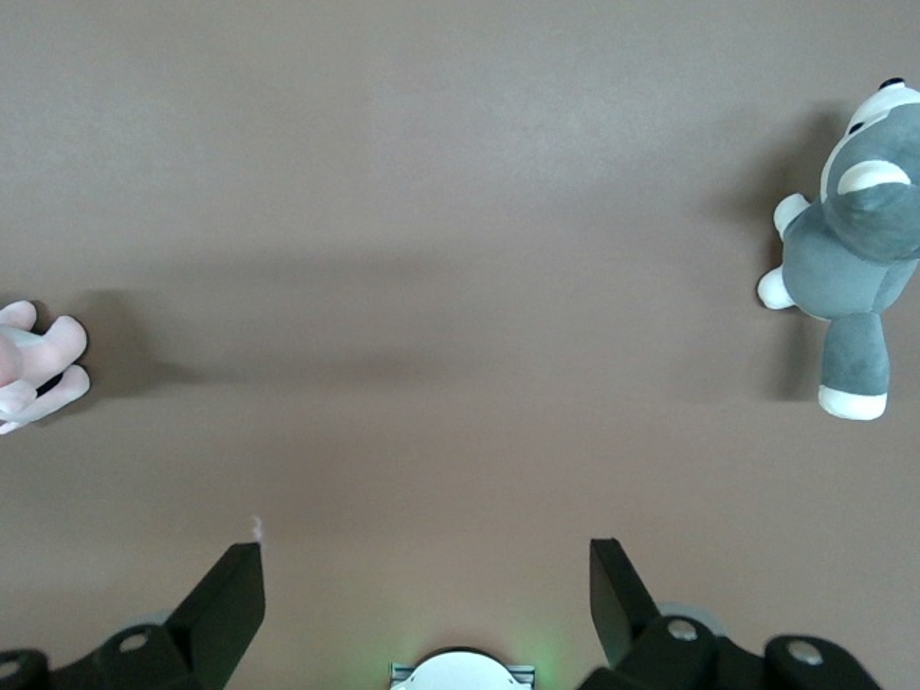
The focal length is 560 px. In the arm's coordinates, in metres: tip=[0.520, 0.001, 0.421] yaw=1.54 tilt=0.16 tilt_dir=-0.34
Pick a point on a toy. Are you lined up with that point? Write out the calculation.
Toy: pixel (851, 243)
Spot straight below the gripper: (469, 295)
Error right in the image: about 0.311 m
Error up in the image: about 0.060 m
Image right, in the arm's axes = (cos(yaw), sin(yaw)) = (cos(1.54), sin(1.54)) = (0.031, 1.000)
Image up, in the arm's axes = (-sin(yaw), cos(yaw)) = (-1.000, 0.031)
Move = error right * image right + error up * image up = 0.311 * (0.031, 1.000) + 0.060 * (-1.000, 0.031) = (-0.050, 0.313) m
Target = tip + move = (0.520, 0.001) + (-0.050, 0.313) = (0.470, 0.314) m
Distance to move = sqrt((-0.050)^2 + 0.313^2) = 0.317 m
Lined up (within 0.02 m)? 0.317 >= 0.02, so no
